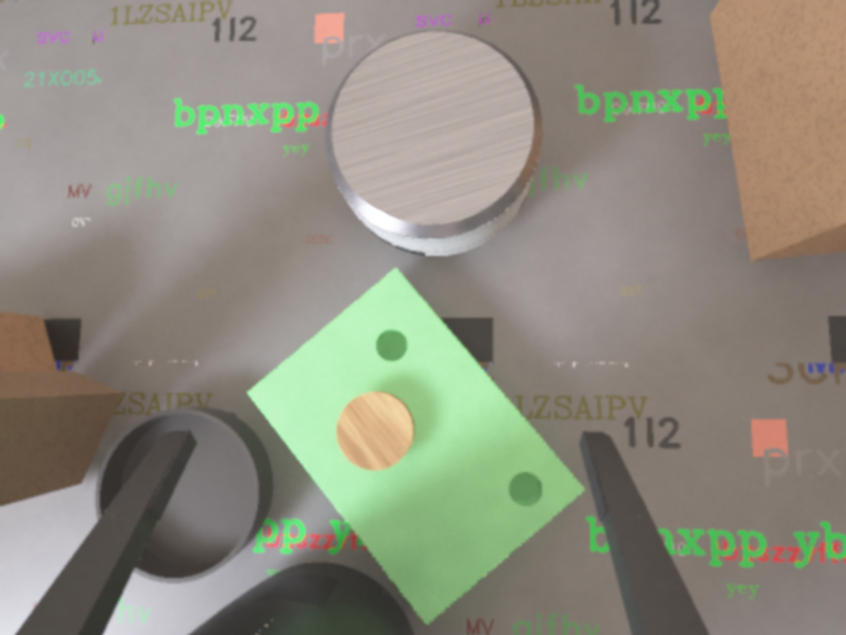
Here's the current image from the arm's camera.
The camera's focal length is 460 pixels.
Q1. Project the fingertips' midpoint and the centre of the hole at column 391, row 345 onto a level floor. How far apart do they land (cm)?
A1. 3.0

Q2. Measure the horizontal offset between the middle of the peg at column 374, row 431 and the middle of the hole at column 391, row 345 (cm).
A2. 3.4

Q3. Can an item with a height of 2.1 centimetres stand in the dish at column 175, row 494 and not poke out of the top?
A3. nope

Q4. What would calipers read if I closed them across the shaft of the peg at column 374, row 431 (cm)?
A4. 3.0

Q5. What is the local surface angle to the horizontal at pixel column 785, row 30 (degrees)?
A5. 90

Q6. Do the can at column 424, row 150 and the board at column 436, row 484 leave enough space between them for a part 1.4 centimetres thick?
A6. nope

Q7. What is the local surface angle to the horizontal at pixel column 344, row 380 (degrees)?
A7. 0

